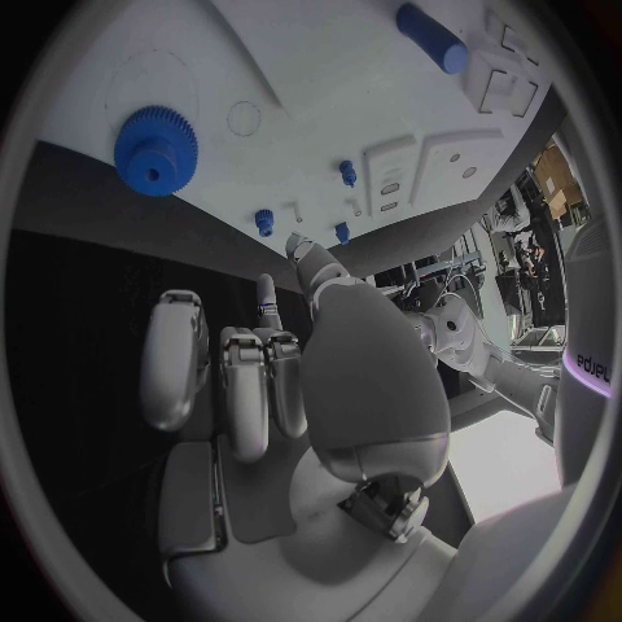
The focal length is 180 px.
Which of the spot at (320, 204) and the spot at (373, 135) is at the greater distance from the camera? The spot at (320, 204).
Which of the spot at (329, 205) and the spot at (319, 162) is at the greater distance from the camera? The spot at (329, 205).
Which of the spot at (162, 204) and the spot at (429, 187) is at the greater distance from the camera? The spot at (429, 187).
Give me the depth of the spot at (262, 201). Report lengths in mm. ~166 mm.
